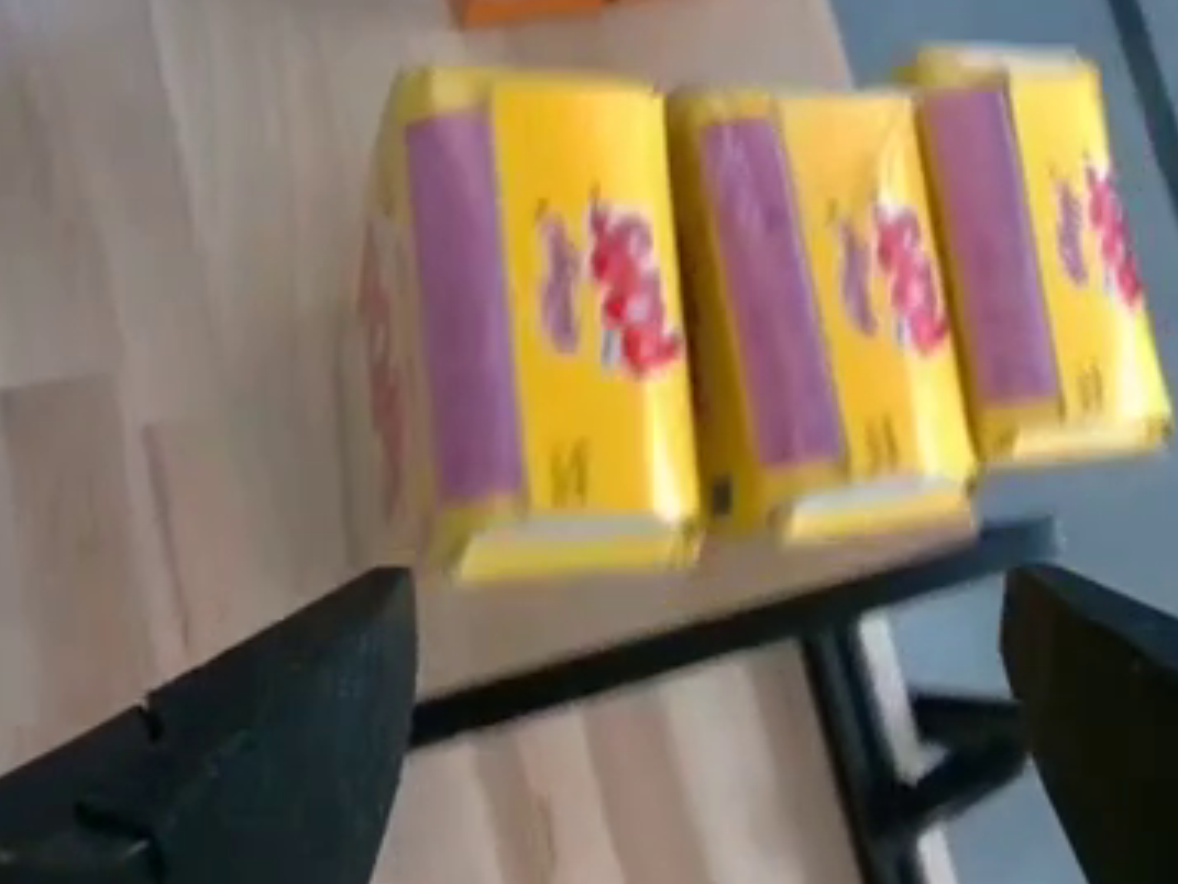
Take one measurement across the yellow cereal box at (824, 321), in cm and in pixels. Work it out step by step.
True size ≈ 6.8 cm
Edges: (804, 98), (844, 531)
Size in pixels = sqrt((844 - 804)^2 + (531 - 98)^2) = 435 px
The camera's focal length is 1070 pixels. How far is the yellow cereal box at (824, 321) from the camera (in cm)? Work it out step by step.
Depth = focal length * true size / size in pixels = 1070 * 6.8 / 435 = 16.7 cm
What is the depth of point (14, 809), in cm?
6.0
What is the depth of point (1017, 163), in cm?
17.9
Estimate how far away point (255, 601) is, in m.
0.38
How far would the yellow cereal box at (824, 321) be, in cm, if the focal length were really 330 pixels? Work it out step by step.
Depth = focal length * true size / size in pixels = 330 * 6.8 / 435 = 5.2 cm
